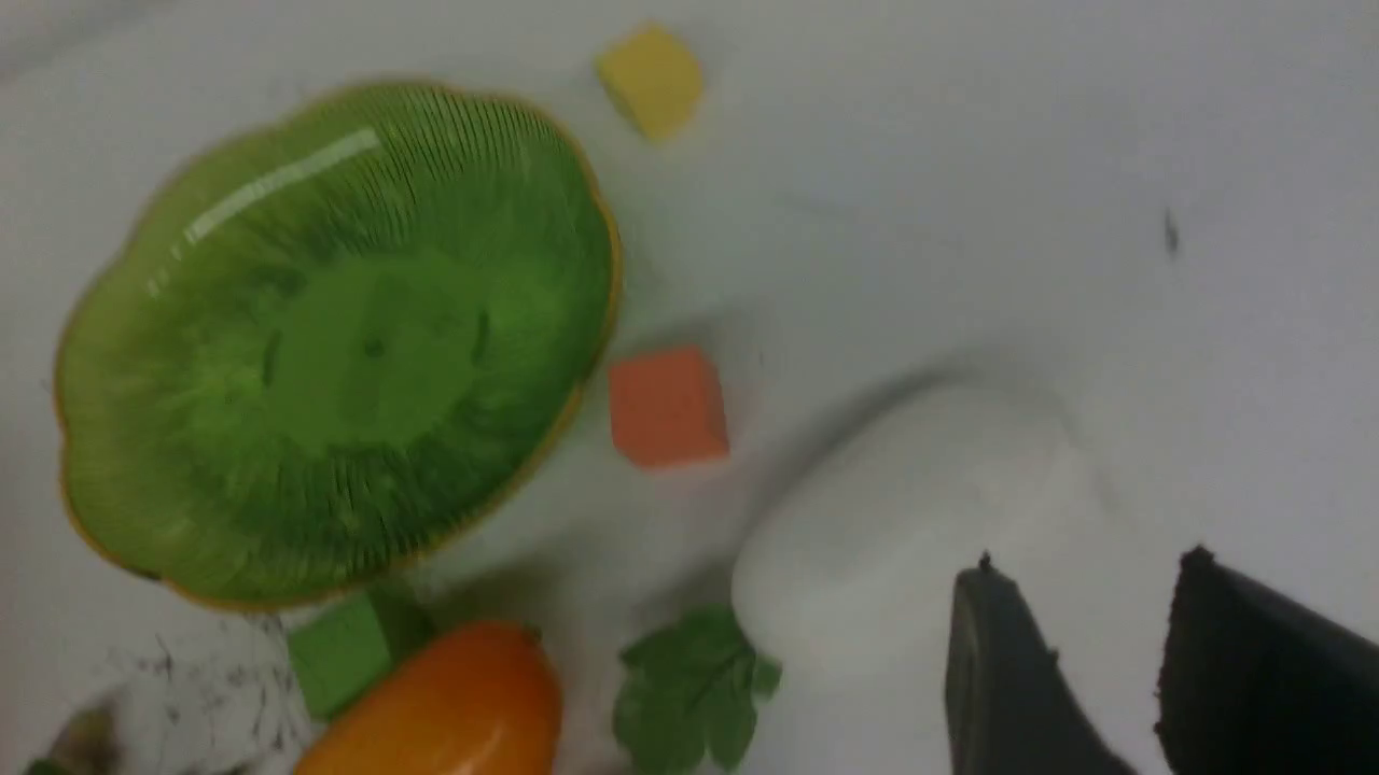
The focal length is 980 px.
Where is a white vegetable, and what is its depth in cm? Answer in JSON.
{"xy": [955, 480], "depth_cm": 31.6}
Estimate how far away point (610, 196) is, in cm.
44.9
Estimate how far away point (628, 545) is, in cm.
37.1
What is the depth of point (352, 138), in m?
0.46
